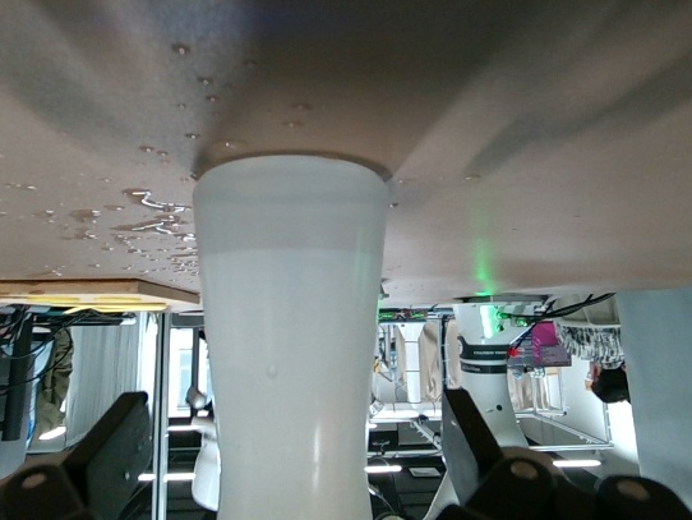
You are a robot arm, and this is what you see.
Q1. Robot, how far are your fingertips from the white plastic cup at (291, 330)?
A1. Around 29 millimeters, I'd say.

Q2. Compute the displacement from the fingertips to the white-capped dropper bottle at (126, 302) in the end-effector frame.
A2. There isn't a white-capped dropper bottle in this view.

